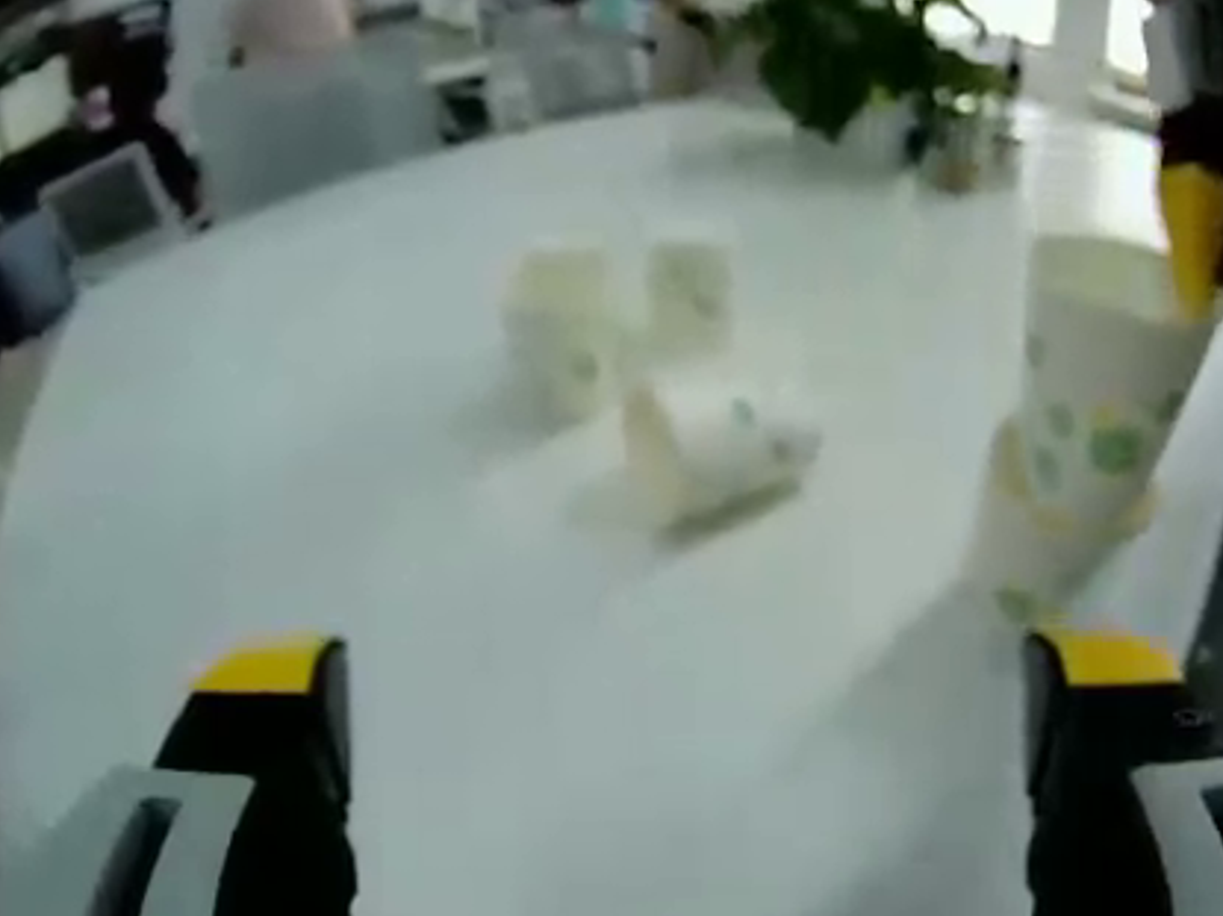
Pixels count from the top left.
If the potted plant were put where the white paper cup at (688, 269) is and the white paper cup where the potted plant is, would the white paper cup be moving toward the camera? no
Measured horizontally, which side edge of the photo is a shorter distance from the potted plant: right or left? right
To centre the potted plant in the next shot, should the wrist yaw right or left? right
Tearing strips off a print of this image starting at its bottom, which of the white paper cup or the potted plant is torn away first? the white paper cup
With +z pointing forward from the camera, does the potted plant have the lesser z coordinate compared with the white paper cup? no
